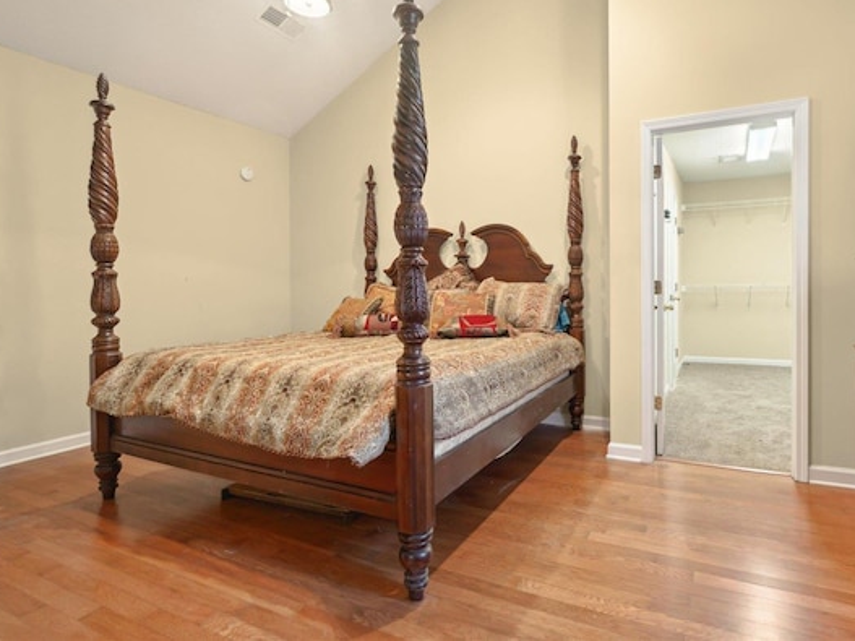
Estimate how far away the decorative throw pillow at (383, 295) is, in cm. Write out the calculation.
Edges: (364, 296), (396, 296)
Real span: about 24.8 cm
Span in the image = 396 - 364 = 32 px
Focal length: about 480 px
Depth = focal length * real span / span in the image = 480 * 24.8 / 32 = 372.0 cm
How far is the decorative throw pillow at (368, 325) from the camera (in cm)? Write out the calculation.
Edges: (340, 326), (398, 324)
Real span: about 39.8 cm
Span in the image = sqrt((398 - 340)^2 + (326 - 324)^2) = 58 px
Depth = focal length * real span / span in the image = 480 * 39.8 / 58 = 329.4 cm
